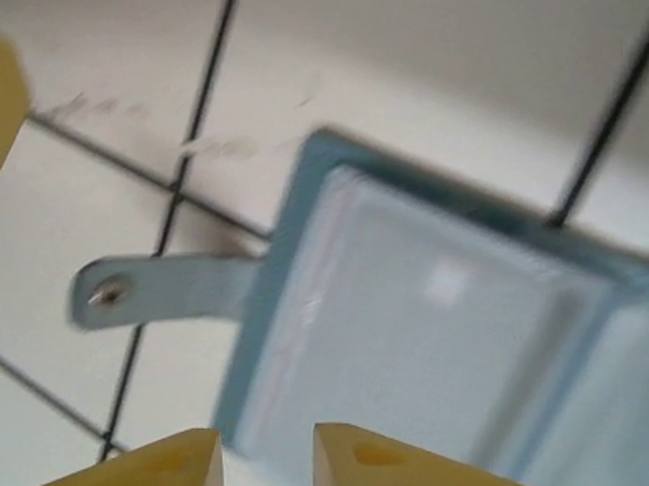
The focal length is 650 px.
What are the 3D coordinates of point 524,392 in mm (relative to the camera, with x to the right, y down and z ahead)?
(46, 35, 158)

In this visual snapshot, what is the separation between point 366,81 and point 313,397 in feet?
0.285

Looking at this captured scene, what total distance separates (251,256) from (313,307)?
0.025 metres

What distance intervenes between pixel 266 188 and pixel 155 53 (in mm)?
53

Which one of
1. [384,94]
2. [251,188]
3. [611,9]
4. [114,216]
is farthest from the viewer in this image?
[114,216]

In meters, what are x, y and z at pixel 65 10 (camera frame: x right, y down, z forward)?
(-0.082, -0.074, 0.196)

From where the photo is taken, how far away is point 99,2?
0.190 meters

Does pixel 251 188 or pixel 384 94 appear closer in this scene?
pixel 384 94

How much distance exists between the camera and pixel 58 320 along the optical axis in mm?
227

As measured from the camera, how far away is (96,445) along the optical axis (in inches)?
9.19

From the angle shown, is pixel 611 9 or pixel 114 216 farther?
pixel 114 216

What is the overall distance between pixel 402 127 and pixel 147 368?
0.385 feet

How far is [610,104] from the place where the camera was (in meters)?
0.147

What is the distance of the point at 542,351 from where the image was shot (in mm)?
155

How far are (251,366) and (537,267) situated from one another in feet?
0.281

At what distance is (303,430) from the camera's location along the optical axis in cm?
18.8

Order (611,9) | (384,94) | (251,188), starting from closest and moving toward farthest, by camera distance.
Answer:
(611,9) < (384,94) < (251,188)

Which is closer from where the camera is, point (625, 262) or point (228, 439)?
point (625, 262)

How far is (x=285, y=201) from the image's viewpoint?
0.178 metres

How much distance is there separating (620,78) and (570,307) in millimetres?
51

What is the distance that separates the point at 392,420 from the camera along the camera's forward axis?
174mm

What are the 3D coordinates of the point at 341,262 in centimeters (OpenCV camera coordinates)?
(0.4, 0.5, 17.2)

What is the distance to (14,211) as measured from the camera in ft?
0.733
